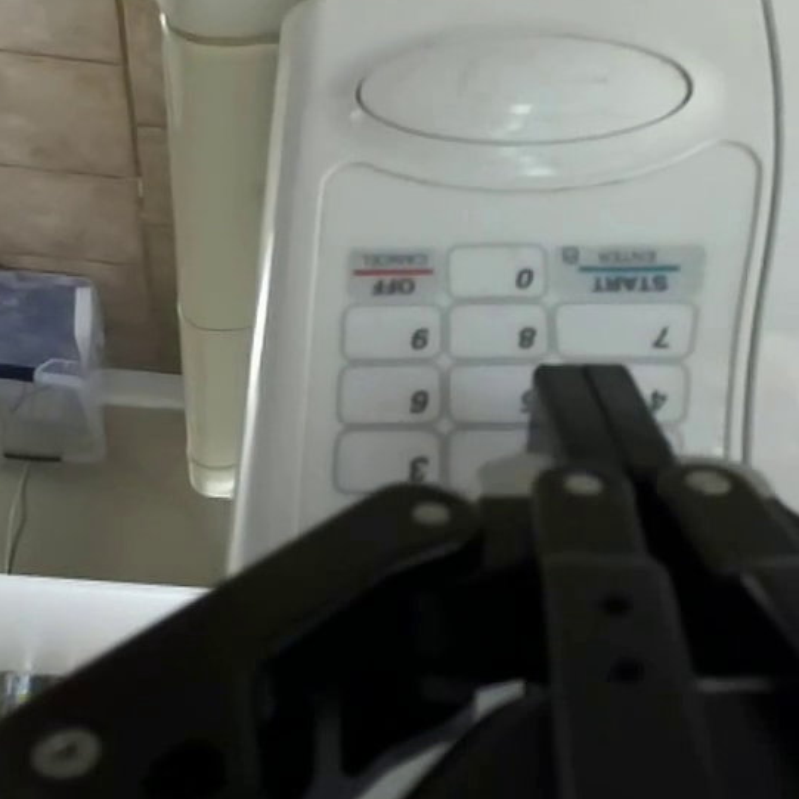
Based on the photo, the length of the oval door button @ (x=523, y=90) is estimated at 6.4cm.
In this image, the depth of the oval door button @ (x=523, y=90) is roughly 20.9cm.
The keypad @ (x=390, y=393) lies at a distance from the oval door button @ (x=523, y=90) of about 6.7cm.
